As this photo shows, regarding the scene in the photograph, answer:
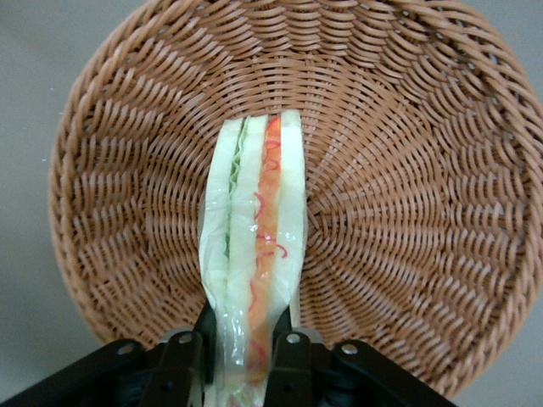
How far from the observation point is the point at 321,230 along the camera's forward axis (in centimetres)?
23.3

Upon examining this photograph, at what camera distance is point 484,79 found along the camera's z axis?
165 mm

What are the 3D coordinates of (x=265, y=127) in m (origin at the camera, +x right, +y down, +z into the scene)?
(-0.004, -0.044, 0.181)

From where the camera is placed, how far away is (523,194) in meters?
0.179

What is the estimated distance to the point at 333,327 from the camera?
0.816ft

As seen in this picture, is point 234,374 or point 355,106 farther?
point 355,106

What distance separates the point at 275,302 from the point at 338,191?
109 millimetres

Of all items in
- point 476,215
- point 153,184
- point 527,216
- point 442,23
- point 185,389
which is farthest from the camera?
point 153,184

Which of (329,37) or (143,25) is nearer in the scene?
(143,25)

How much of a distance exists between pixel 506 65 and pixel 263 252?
15.1cm

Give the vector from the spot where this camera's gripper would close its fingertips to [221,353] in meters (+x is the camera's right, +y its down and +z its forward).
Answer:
(-0.009, 0.007, -0.029)

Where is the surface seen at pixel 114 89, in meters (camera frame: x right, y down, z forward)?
(-0.090, -0.068, 0.186)

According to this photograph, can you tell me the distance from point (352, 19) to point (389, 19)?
0.020 meters

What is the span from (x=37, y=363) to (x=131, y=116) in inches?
9.67

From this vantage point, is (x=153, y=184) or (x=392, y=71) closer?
(x=392, y=71)

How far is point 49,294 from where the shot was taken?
10.81 inches

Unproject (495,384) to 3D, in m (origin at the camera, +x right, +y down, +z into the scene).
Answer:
(0.179, 0.143, 0.266)

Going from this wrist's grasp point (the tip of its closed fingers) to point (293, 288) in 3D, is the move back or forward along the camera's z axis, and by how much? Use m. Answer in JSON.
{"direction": "back", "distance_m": 0.020}

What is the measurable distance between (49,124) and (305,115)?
188 millimetres

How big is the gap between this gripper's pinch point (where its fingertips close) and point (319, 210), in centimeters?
9.3

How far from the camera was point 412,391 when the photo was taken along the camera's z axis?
3.53 inches

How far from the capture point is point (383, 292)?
0.240 m

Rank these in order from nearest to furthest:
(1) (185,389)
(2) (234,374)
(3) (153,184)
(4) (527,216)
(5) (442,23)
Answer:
(1) (185,389) → (2) (234,374) → (5) (442,23) → (4) (527,216) → (3) (153,184)

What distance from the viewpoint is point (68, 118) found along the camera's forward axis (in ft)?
0.609

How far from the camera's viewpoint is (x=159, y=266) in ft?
0.818

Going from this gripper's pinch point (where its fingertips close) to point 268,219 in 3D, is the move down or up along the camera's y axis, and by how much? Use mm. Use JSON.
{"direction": "up", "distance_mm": 47}

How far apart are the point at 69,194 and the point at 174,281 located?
3.76 inches
